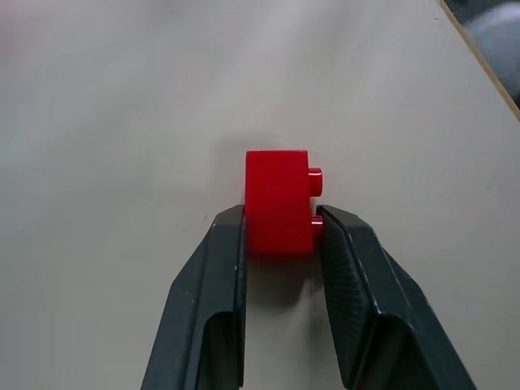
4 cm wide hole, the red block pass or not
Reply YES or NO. YES
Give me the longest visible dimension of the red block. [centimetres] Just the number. 3.1
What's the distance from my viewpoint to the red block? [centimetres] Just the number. 9.2
